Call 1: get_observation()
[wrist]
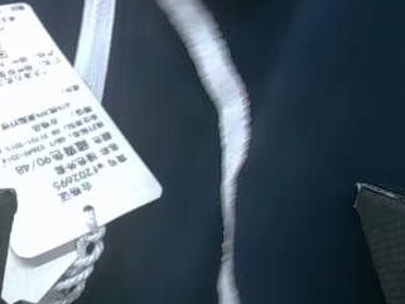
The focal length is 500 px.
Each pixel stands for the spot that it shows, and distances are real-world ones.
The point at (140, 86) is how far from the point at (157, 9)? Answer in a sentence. I get 0.9 inches.
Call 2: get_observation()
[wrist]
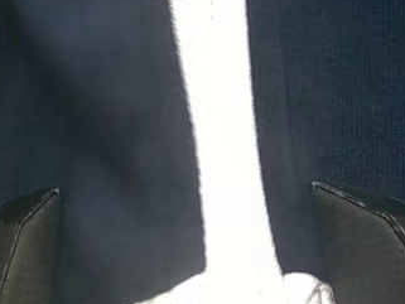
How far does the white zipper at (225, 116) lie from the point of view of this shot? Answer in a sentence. That's 4.0 inches.
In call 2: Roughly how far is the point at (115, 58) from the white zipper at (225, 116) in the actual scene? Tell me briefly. Best guess: 1.0 inches.
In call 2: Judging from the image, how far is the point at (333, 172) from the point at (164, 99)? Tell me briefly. Just about 1.5 inches.
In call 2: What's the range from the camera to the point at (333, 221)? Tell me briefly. About 3.7 inches from the camera.
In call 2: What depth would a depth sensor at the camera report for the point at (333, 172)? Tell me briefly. Roughly 4.1 inches.
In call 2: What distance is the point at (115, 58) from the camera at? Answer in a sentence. It's roughly 3.9 inches from the lens.
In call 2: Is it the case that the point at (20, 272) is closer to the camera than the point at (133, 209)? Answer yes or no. yes
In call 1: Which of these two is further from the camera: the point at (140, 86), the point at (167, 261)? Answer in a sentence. The point at (140, 86) lies farther out.
